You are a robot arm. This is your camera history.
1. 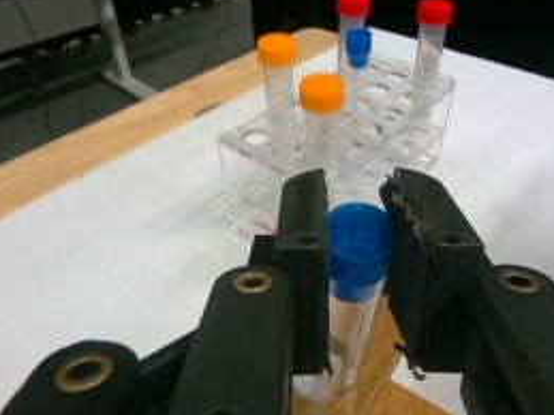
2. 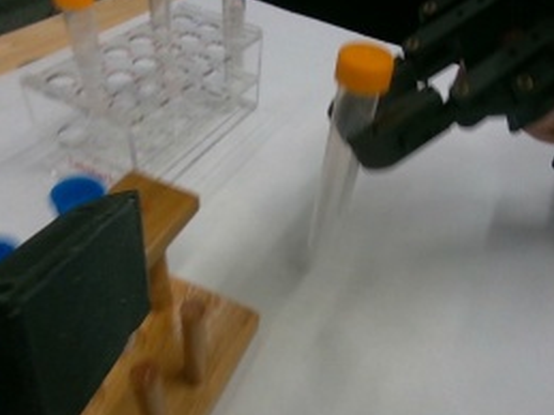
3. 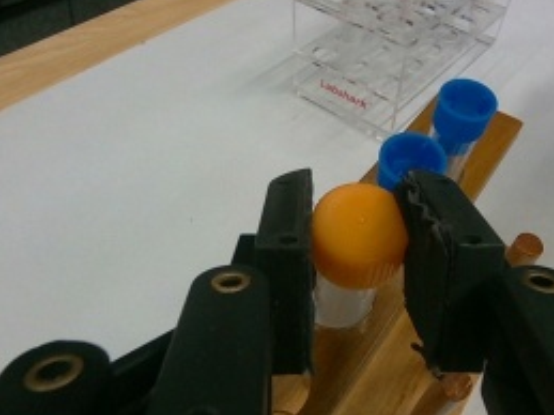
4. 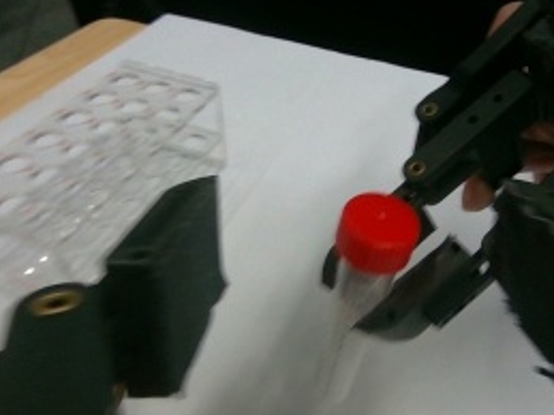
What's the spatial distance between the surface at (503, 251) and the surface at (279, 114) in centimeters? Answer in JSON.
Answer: {"value_cm": 34.0}
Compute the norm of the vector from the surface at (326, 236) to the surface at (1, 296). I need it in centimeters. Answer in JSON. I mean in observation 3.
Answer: {"value_cm": 20.6}
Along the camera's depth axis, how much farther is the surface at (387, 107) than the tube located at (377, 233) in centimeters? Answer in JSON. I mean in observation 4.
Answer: {"value_cm": 30.4}
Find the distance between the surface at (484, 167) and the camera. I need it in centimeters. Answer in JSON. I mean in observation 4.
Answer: {"value_cm": 15.9}
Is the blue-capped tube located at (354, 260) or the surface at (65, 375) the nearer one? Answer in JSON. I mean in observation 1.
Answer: {"value": "surface at (65, 375)"}
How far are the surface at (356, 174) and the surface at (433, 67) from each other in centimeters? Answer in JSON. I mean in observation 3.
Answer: {"value_cm": 11.6}
